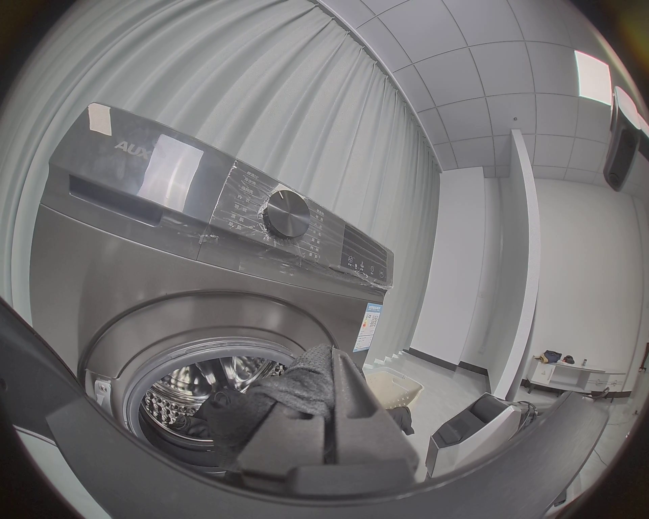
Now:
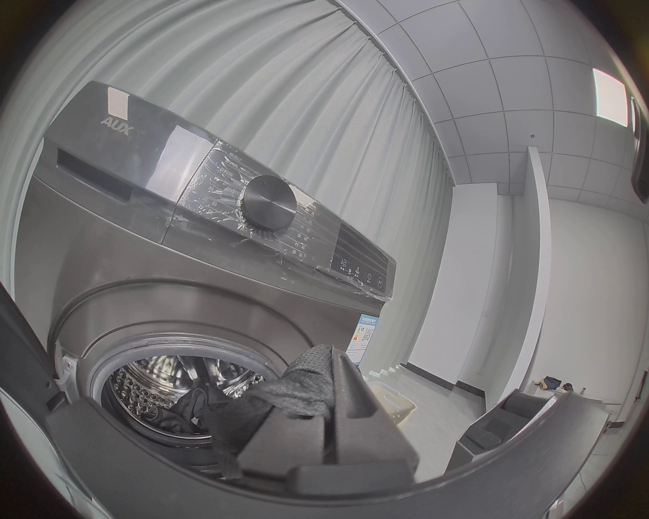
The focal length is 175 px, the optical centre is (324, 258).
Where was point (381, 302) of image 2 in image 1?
[384, 290]
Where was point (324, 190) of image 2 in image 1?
[316, 188]
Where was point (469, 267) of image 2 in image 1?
[461, 250]
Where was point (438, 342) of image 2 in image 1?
[438, 325]
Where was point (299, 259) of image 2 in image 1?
[315, 260]
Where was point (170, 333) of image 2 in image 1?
[207, 339]
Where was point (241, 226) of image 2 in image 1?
[266, 237]
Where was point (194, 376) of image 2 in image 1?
[212, 381]
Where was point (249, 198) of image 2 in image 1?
[272, 212]
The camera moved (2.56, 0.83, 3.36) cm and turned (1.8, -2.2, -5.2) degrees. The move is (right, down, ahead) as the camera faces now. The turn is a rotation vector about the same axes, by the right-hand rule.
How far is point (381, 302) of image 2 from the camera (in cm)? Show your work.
Same point in image 1: (384, 290)
Lens distortion: small
Without the rotation = (384, 290) rotated by (-1.8, 2.2, 5.2) degrees = (389, 302)
Disparity in x = 389 - 381 = 8 px, too small to triangulate
Depth by eye ≈ 34.1 cm
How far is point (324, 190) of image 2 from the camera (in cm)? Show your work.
Same point in image 1: (316, 188)
Lens distortion: small
Without the rotation = (316, 188) rotated by (-1.8, 2.2, 5.2) degrees = (329, 194)
Disparity in x = 329 - 324 = 5 px, too small to triangulate
Depth by eye ≈ 86.4 cm
